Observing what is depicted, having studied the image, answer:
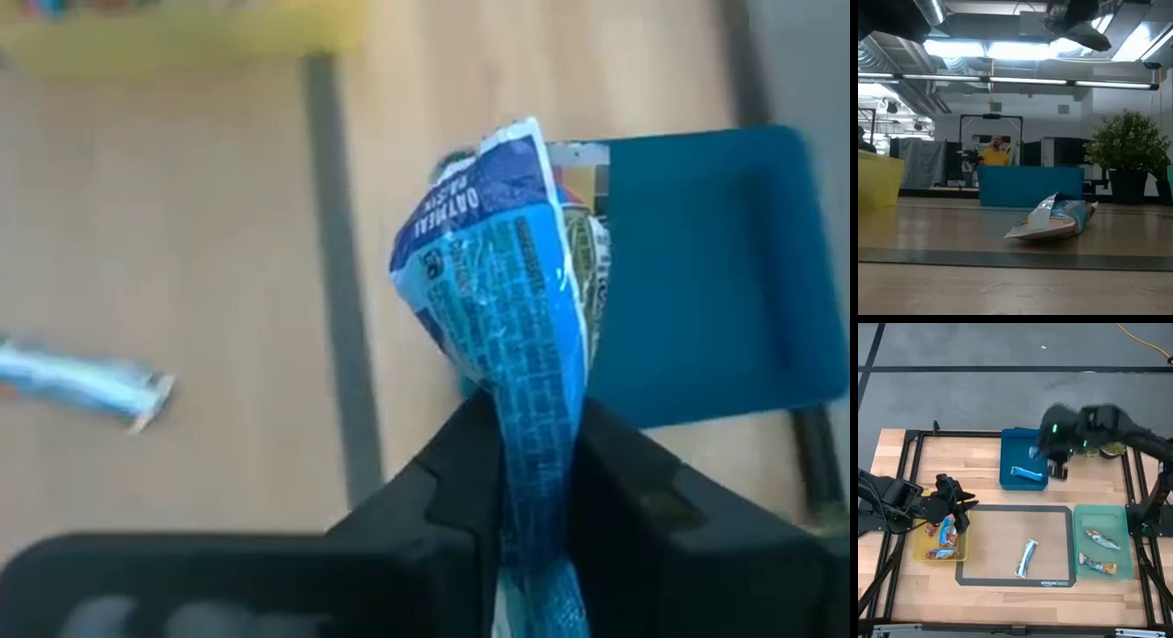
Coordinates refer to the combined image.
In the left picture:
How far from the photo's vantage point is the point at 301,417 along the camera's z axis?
40.1 cm

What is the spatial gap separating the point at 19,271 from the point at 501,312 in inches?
17.00

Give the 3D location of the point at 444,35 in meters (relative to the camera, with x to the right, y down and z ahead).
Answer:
(0.015, -0.215, 0.431)

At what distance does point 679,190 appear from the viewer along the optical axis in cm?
42.0

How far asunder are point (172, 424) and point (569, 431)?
1.224 feet

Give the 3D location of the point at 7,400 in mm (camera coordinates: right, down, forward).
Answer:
(-277, 55, 397)

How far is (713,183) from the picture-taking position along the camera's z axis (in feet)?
1.378

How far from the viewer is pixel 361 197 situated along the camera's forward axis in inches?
16.42

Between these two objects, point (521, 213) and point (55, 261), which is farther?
point (55, 261)

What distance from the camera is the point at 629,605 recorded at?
64 millimetres

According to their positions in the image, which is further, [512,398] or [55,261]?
[55,261]

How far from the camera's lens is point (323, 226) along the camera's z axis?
0.414 m

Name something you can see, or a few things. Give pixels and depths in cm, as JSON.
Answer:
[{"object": "blue-and-white granola bar", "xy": [508, 283], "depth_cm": 8.3}]

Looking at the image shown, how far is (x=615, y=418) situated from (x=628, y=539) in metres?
0.024

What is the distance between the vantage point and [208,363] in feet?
1.322

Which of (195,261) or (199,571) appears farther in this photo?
(195,261)

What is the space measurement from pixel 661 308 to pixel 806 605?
1.337 ft

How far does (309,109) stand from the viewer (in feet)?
1.384
